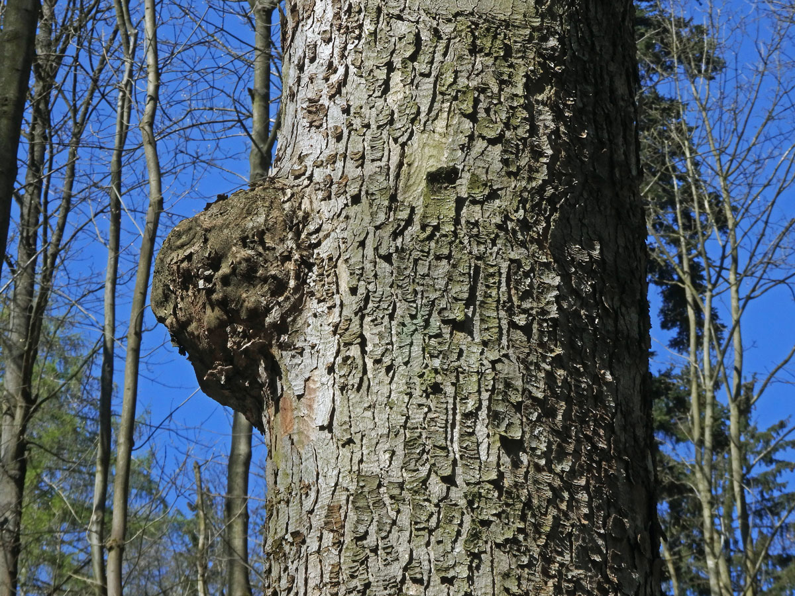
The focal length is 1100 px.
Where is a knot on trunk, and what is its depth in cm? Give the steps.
Position in the image: (233, 291)
Edges: (218, 401), (250, 189)
Size in pixels = √((250 - 218)² + (401 - 189)²) = 214 px
Real size ≈ 32.0 cm
Distance from the camera = focal length × real size / size in pixels = 1100 × 32.0 / 214 = 164.5 cm
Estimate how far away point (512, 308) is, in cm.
143.8
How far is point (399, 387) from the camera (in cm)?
141.9
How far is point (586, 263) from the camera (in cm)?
150.9
